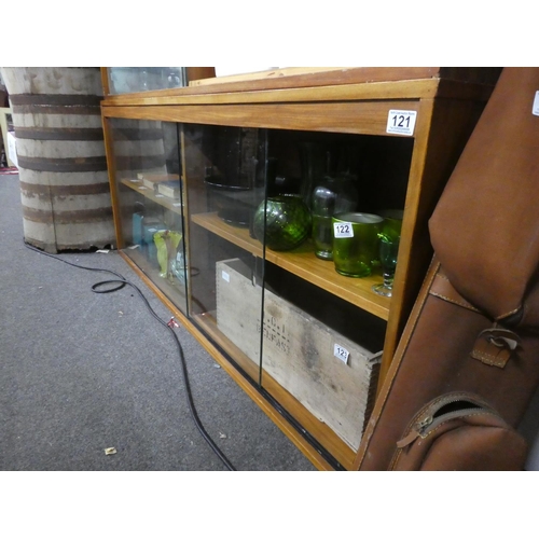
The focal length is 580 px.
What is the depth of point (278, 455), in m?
1.233
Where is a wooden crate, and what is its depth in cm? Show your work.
Position in the image: (299, 351)
Opposite edges: (217, 276), (368, 414)
Apparent span = √((368 − 217)² + (414 − 276)²) = 205 px
True span ≈ 44.9 cm
Distance from the camera = focal length × true span / apparent span = 580 × 44.9 / 205 = 127.0 cm
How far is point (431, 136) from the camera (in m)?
0.877
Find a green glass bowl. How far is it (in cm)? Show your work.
Position in the image: (282, 222)
Opposite edges: (257, 237), (307, 207)
Apparent span = √((307 − 257)² + (237 − 207)²) = 58 px
True span ≈ 13.4 cm
Distance from the camera = focal length × true span / apparent span = 580 × 13.4 / 58 = 134.0 cm
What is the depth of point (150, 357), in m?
1.559
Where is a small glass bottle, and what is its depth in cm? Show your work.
Position in the image: (329, 206)
Opposite edges: (317, 256), (342, 173)
Apparent span = √((342 − 317)² + (256 − 173)²) = 87 px
True span ≈ 19.3 cm
Distance from the camera = focal length × true span / apparent span = 580 × 19.3 / 87 = 128.7 cm
